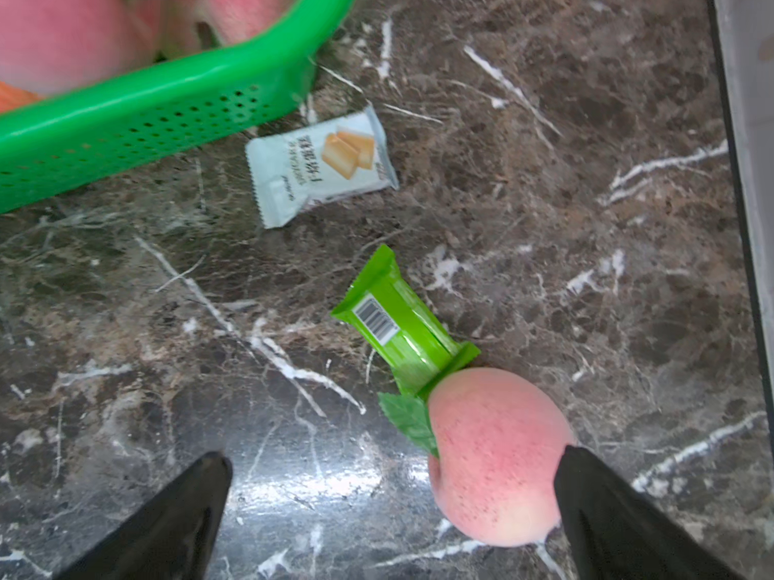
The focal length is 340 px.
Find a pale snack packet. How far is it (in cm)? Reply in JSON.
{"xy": [321, 164], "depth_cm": 20.7}
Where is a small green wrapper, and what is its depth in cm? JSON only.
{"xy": [382, 306], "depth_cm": 20.1}
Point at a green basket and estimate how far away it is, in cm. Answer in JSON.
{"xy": [262, 70], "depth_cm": 12.6}
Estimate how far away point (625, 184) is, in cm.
23.3
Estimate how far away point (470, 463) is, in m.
0.150
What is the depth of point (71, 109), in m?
0.118
